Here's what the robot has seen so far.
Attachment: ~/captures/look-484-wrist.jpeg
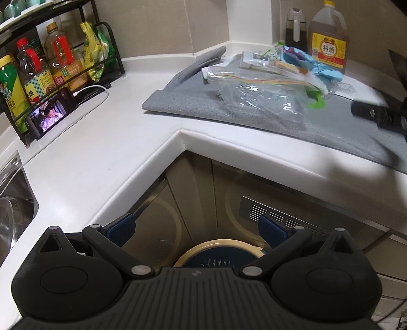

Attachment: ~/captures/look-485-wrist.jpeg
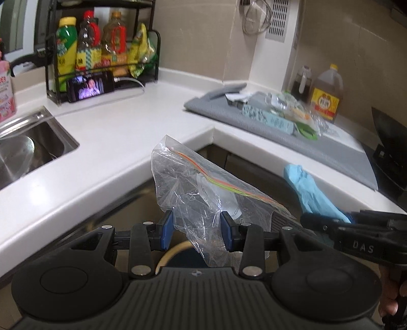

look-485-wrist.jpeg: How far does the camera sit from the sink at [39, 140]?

The distance between the lens and the sink at [39, 140] is 0.295 m.

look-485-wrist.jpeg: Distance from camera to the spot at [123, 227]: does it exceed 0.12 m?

yes

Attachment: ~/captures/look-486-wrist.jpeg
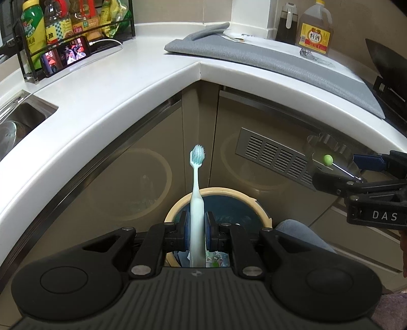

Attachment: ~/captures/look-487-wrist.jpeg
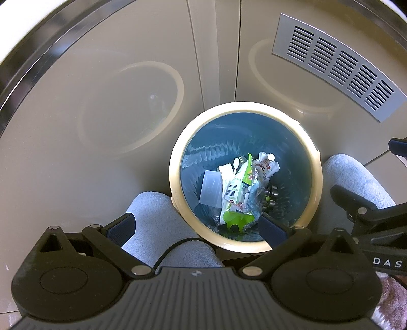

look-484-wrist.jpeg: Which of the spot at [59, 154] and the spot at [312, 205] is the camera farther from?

Seen from the camera, of the spot at [59, 154] and the spot at [312, 205] the further one is the spot at [59, 154].

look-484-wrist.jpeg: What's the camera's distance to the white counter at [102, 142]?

The image puts the white counter at [102, 142] at a depth of 0.303 m.

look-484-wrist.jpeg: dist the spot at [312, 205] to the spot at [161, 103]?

Measured in 3D, the distance from the spot at [312, 205] to the spot at [161, 103] is 0.305 m.

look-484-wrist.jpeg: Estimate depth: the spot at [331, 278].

The spot at [331, 278] is at a depth of 0.044 m.

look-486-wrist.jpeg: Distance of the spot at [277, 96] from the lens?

The z-distance from the camera to the spot at [277, 96] is 0.291 m.

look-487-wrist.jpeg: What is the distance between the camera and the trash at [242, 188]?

From where the picture was taken, the trash at [242, 188] is about 0.476 m away.

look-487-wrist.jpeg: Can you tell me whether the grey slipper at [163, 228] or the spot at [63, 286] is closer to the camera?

Of the grey slipper at [163, 228] and the spot at [63, 286], the shallower in depth is the spot at [63, 286].

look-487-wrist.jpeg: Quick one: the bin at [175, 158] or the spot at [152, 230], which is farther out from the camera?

Of the pair the spot at [152, 230] and the bin at [175, 158], the one farther out is the bin at [175, 158].

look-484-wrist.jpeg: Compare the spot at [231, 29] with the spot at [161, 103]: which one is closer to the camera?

Comparing the spot at [231, 29] and the spot at [161, 103], the smaller distance from the camera belongs to the spot at [161, 103].

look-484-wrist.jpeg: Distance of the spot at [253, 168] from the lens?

The spot at [253, 168] lies at roughly 0.253 m from the camera.

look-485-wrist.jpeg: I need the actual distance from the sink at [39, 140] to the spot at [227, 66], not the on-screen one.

The distance of the sink at [39, 140] from the spot at [227, 66] is about 0.579 m.

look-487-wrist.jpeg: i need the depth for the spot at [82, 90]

The z-distance from the camera to the spot at [82, 90] is 0.142 m.

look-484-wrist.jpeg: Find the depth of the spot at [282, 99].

The depth of the spot at [282, 99] is 0.255 m.

